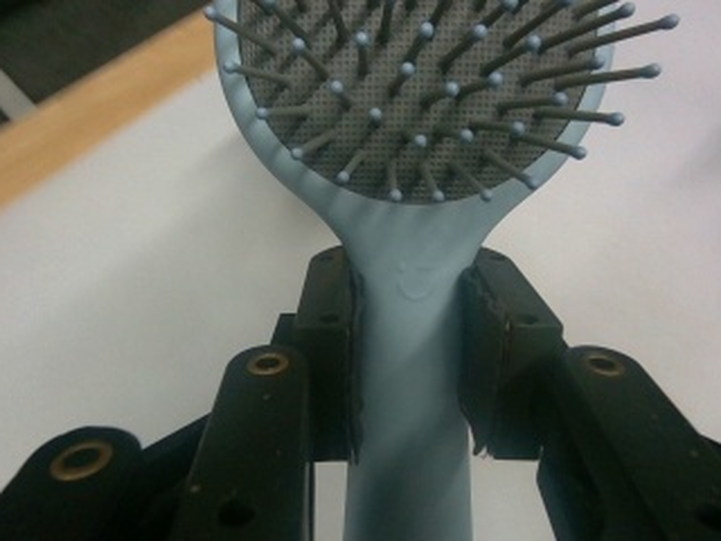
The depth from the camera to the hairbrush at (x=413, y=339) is 90 millimeters.
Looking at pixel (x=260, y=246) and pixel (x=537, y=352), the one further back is pixel (x=260, y=246).
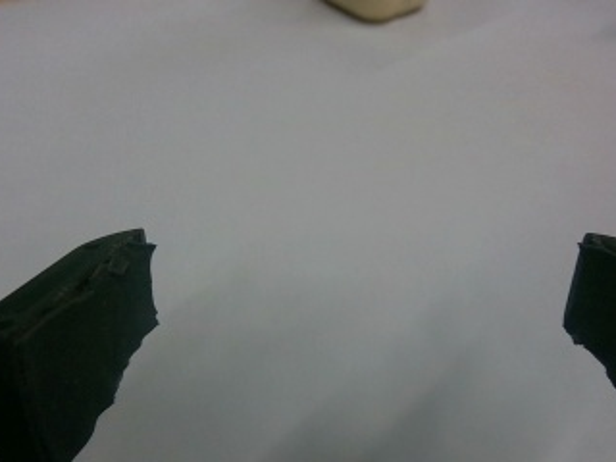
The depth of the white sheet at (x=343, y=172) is 222 millimeters.
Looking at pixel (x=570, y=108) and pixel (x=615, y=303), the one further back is pixel (x=570, y=108).
